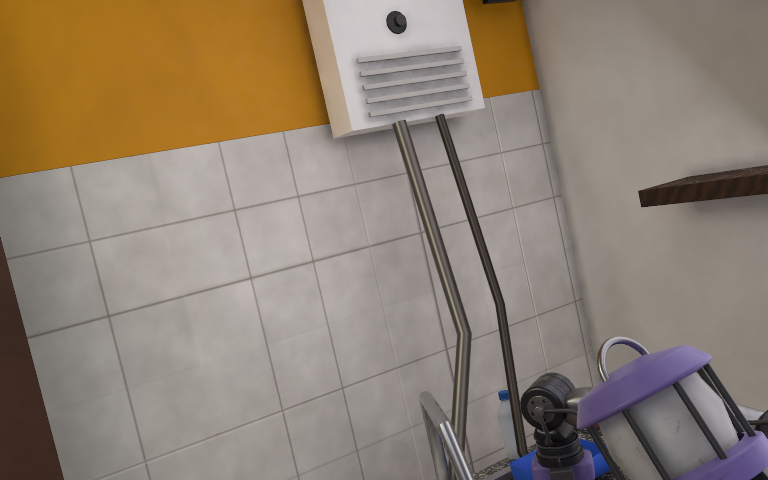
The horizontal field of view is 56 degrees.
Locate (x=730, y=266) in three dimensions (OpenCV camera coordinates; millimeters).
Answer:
(1036, 79, 2144)

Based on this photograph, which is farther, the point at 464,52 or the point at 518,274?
the point at 518,274

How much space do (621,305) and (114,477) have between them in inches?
68.19

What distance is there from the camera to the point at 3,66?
1785 millimetres

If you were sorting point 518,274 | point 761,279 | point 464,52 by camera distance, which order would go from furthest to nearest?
point 518,274 → point 464,52 → point 761,279

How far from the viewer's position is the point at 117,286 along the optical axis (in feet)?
6.21

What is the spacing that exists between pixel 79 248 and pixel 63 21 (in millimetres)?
590

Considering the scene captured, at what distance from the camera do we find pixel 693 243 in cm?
223.6

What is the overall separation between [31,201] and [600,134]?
5.813 feet

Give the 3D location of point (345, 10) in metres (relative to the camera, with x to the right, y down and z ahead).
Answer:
(-0.113, -0.671, 2.096)

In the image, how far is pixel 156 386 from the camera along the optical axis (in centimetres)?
192.9

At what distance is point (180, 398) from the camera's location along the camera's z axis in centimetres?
195.8

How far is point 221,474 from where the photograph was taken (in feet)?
6.57

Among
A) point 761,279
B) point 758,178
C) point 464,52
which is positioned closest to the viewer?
point 758,178

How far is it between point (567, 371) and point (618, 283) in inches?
15.05

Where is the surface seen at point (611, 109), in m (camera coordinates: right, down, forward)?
(0.758, -0.435, 2.389)

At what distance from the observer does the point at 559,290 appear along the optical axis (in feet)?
8.69

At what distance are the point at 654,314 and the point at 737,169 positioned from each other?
599 mm

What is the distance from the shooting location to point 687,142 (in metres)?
2.17

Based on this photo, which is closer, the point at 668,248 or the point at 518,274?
the point at 668,248

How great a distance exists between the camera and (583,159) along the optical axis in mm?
2544

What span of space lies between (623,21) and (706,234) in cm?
71.7

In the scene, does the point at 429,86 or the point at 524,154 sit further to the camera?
the point at 524,154
